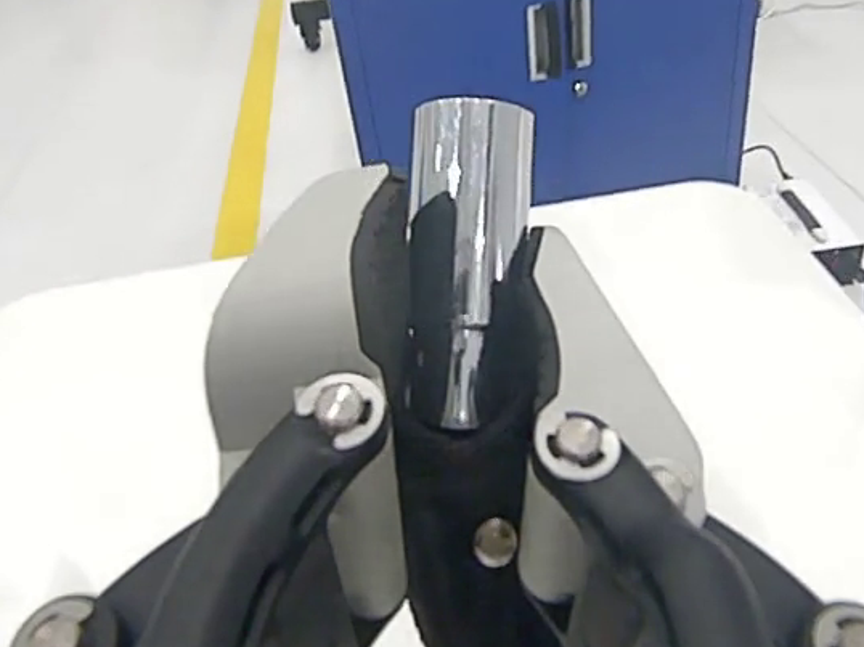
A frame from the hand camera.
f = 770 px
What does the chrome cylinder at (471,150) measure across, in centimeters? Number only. 1.4
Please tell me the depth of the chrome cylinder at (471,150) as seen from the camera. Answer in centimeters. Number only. 11.7
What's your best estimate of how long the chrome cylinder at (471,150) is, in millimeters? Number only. 51
